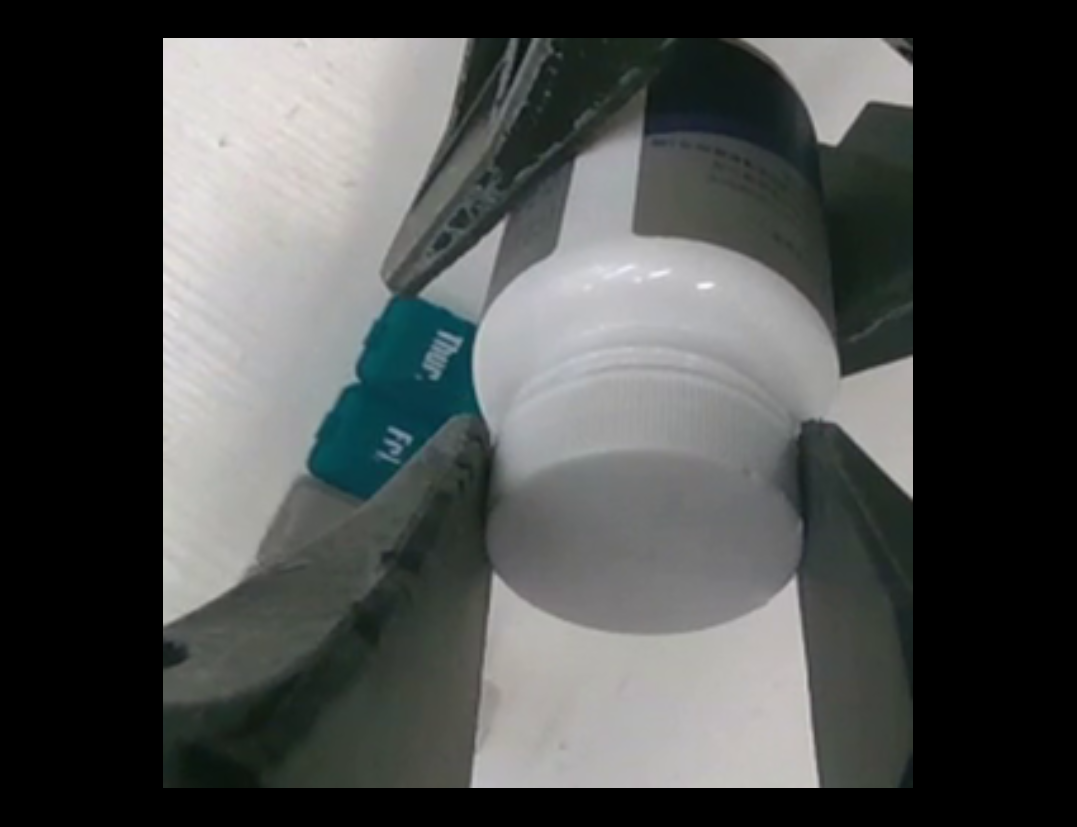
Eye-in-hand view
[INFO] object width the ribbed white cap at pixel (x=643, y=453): 35 millimeters
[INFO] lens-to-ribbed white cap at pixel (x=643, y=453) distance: 127 millimeters
